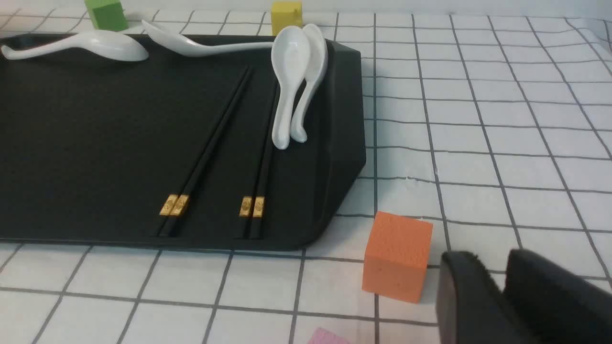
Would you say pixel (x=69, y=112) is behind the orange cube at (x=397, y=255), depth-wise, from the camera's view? Yes
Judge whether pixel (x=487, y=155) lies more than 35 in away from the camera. No
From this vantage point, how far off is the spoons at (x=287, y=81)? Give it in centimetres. About 42.0 cm
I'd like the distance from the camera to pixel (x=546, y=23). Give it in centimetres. About 54.2 cm
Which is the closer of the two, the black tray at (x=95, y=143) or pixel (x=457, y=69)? The black tray at (x=95, y=143)
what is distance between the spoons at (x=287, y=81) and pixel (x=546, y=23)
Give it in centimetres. About 35.3 cm
